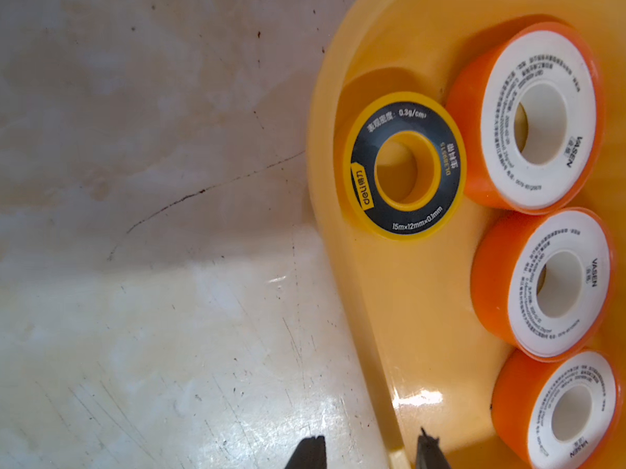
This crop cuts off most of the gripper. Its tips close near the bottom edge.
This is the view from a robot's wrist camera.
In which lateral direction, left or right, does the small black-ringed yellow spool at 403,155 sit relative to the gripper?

That's right.

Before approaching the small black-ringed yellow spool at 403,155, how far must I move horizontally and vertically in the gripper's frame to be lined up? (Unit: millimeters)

The gripper should go 17 mm right and 59 mm up.

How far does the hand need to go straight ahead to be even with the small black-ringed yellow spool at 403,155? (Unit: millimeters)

About 92 mm along the axis.

